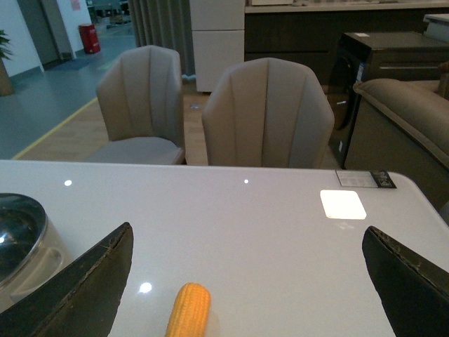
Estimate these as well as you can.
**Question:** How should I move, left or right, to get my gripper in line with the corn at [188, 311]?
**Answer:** The answer is left.

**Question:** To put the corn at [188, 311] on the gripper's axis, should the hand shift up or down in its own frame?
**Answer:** Move down.

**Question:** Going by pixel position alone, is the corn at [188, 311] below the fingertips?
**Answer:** Yes.

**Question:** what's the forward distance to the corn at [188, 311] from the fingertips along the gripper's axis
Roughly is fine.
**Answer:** Looks like 15 centimeters.

